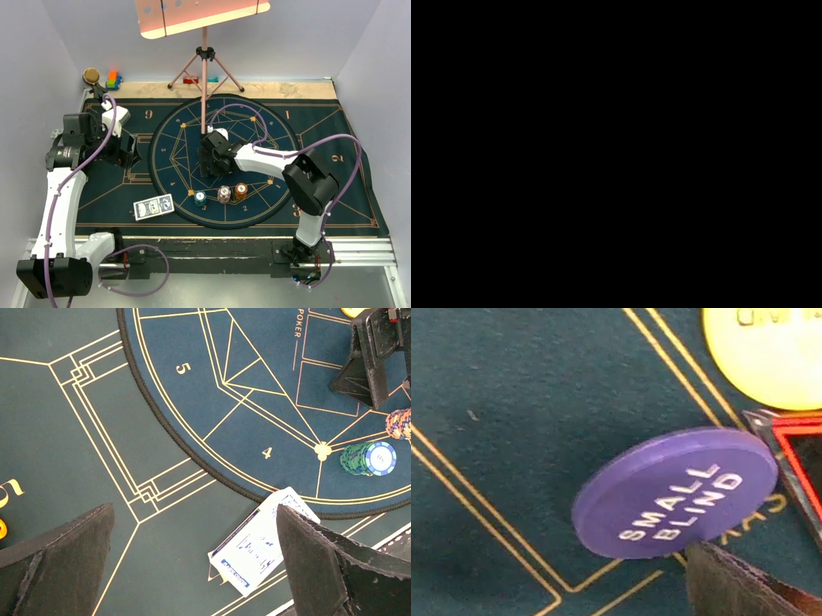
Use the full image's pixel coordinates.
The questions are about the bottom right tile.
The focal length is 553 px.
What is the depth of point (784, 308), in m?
0.121
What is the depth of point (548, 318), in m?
0.129
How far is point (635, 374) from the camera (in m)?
0.132
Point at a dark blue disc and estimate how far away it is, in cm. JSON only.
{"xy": [672, 491], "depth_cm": 12.8}
